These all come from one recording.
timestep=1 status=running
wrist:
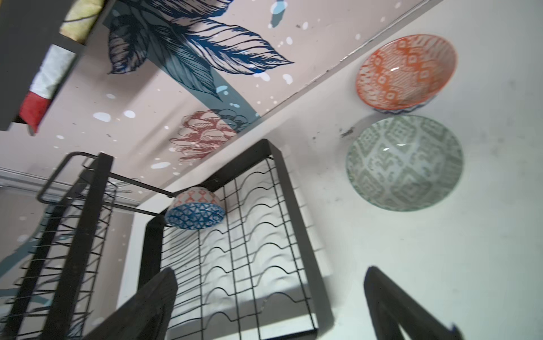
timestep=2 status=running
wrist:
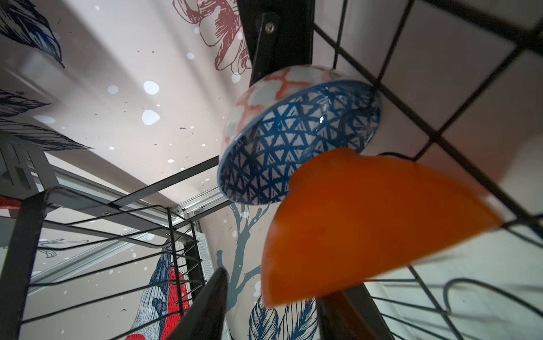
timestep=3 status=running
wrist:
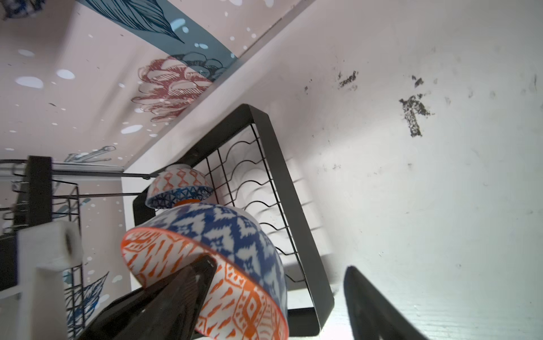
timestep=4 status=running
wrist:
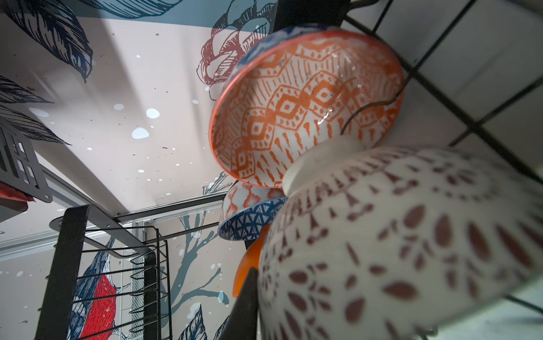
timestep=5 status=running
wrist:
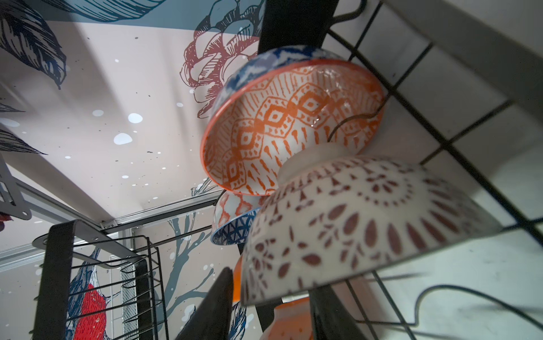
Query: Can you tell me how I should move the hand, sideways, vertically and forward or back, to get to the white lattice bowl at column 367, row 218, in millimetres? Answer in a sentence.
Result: It's 29 millimetres right, 50 millimetres up and 18 millimetres back.
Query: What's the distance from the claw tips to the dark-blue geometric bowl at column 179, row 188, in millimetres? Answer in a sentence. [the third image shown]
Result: I estimate 271 millimetres.
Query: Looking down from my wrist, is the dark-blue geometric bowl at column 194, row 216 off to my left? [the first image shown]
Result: Yes
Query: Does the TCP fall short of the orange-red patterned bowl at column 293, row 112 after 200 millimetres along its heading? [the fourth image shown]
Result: No
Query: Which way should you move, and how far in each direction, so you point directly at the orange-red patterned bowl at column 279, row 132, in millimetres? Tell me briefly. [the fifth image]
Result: Just 10 millimetres right and 36 millimetres up.
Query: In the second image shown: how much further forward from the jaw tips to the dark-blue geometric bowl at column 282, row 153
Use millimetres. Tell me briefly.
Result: Roughly 91 millimetres ahead of the tips.
